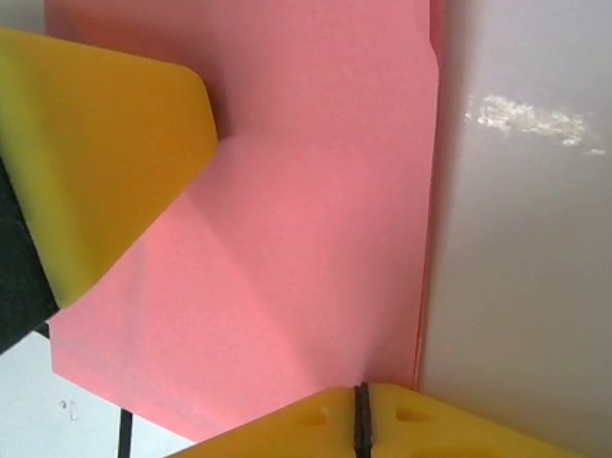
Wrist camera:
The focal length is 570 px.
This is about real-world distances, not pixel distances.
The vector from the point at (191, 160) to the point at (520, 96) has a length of 0.050 metres.
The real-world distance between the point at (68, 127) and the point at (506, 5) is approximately 0.059 metres.
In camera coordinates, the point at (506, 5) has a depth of 0.073 metres.
